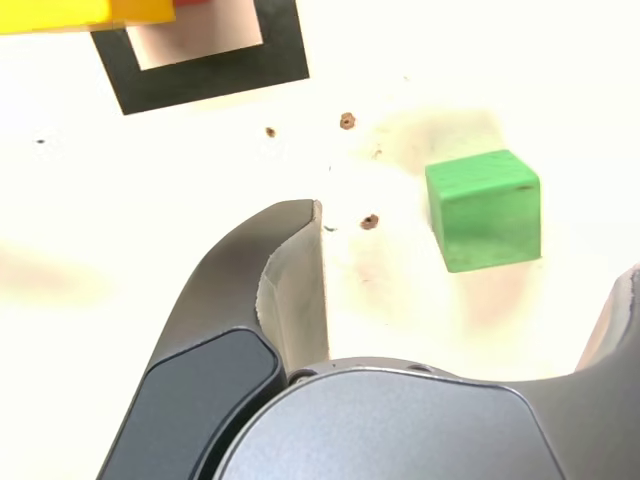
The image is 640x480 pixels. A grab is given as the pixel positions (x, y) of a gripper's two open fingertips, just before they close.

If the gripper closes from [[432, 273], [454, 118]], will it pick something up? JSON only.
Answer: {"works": true}

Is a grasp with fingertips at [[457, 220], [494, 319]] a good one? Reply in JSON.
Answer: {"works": false, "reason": "finger_hits_object"}

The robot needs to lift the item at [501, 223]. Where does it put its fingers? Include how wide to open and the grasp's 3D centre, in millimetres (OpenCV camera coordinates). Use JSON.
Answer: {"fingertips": [[403, 213], [546, 186]], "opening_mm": 68, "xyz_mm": [77, -20, 192]}

